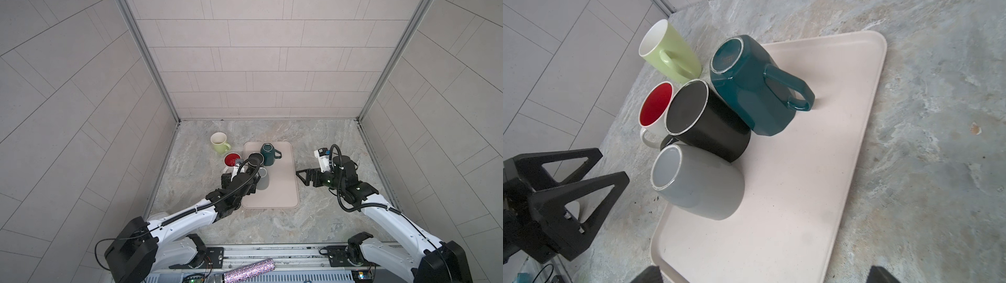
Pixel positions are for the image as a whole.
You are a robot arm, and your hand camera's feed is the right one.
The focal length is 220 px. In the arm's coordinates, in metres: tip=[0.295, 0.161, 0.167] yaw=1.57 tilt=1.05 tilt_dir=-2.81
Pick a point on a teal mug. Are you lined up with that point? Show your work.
Teal mug: at (752, 88)
Where the gripper would land if lowered straight down: (841, 278)
Gap right in the picture ≈ -0.056 m
Gap up in the picture ≈ 0.183 m
Picture right, in the arm's axes = (cos(yaw), sin(yaw)) = (cos(1.57), sin(1.57)) = (0.001, 1.000)
Picture up, in the arm's axes = (-sin(yaw), cos(yaw)) = (-1.000, 0.001)
Move = gap right × picture right + gap up × picture up = -0.056 × (0.001, 1.000) + 0.183 × (-1.000, 0.001) = (-0.183, -0.056) m
Target = tip + move = (0.295, 0.161) + (-0.183, -0.056) = (0.112, 0.105) m
Distance to move = √((-0.183)² + (-0.056)²) = 0.191 m
Lined up (within 0.02 m)? 0.191 ≥ 0.02, so no
